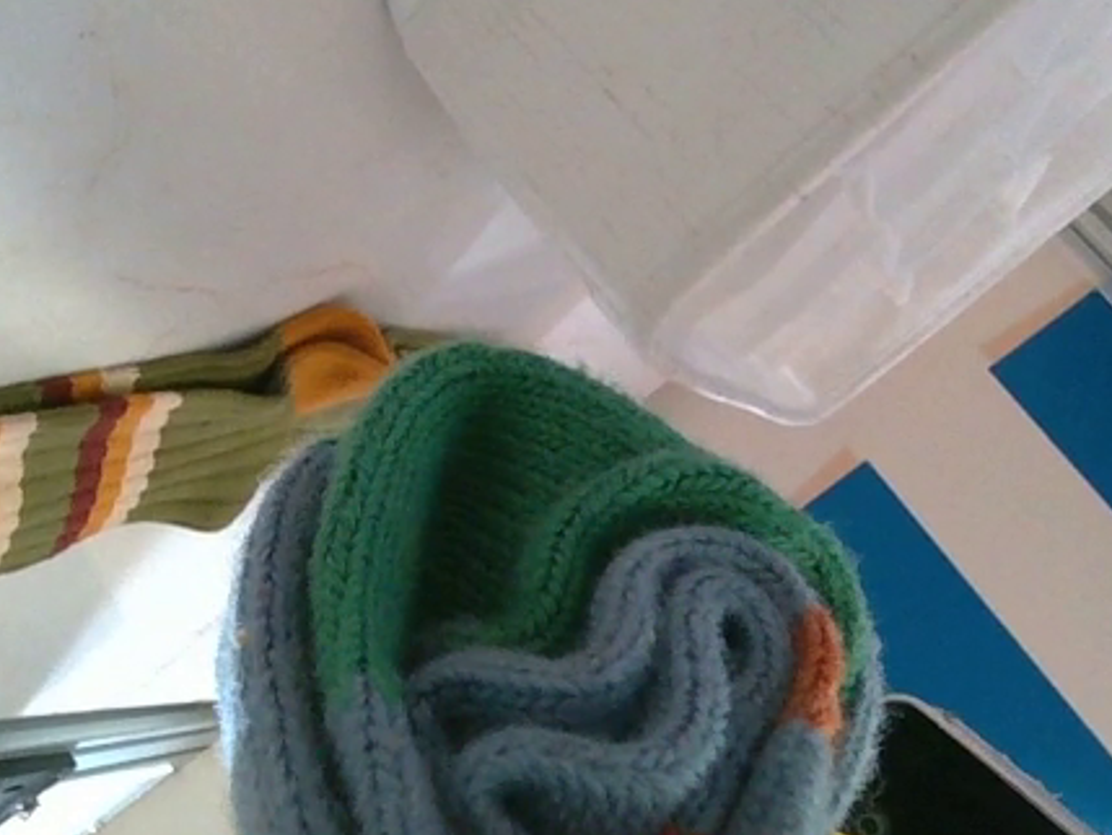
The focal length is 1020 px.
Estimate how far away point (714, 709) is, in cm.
6.8
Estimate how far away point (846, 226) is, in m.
0.330
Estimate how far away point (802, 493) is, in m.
0.749
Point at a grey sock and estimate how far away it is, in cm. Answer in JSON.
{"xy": [553, 766], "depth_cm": 6.4}
